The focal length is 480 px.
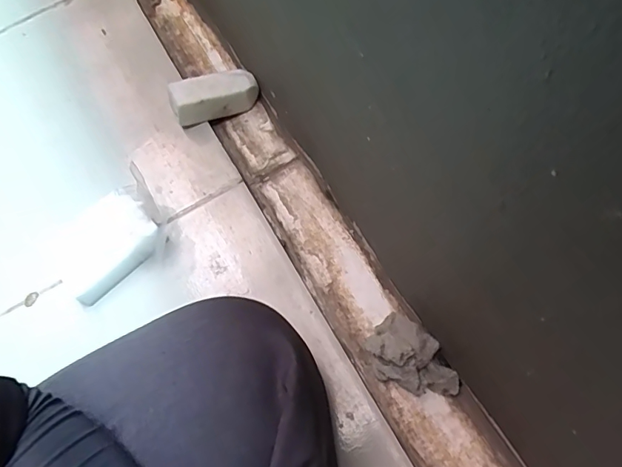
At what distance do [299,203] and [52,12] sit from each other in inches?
16.81

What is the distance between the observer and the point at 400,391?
42.5 centimetres

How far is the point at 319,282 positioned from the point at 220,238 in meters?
0.110

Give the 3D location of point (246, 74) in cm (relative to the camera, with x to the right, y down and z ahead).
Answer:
(-7.2, -17.9, 53.9)

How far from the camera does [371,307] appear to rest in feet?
1.497

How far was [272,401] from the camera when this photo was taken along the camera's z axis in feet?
0.955

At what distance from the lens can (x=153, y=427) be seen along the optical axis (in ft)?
0.918

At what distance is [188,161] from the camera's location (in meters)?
0.533

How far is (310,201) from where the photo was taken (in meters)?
0.512

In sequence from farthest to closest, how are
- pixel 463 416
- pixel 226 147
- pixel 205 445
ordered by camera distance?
pixel 226 147 > pixel 463 416 > pixel 205 445

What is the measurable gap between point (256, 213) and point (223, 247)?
50 millimetres

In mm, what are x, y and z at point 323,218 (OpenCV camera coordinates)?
(13, -16, 501)

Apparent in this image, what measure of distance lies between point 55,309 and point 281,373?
0.318m

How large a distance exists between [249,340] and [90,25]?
534 mm

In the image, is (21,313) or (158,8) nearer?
(21,313)

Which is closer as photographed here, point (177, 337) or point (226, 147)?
point (177, 337)

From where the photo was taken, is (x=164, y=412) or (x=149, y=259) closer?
(x=164, y=412)

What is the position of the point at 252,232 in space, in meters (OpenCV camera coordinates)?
(-0.059, -0.001, 0.487)

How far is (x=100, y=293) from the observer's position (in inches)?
18.48

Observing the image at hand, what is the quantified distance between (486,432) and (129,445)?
0.291m

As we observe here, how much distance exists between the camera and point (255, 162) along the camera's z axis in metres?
0.533

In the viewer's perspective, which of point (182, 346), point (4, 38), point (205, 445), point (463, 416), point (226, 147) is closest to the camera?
point (205, 445)

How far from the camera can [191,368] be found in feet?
0.974
